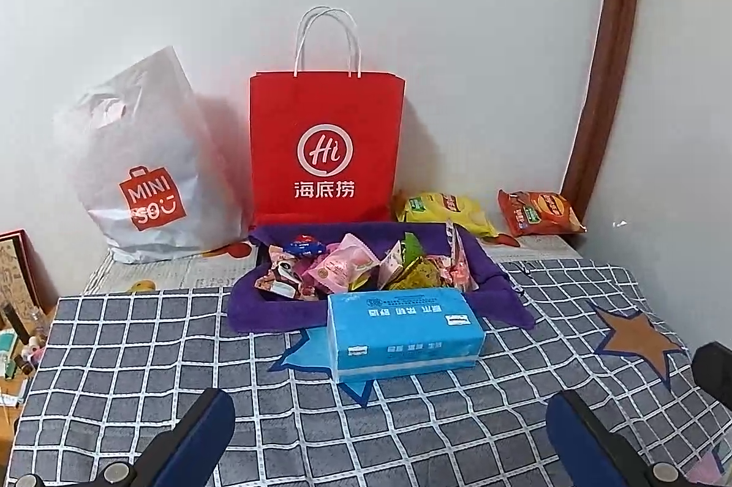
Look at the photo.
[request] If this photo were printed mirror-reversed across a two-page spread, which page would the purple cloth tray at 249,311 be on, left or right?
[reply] right
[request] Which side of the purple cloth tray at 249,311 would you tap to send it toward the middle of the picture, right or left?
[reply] left
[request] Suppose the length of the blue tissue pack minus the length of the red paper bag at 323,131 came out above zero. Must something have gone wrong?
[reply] yes
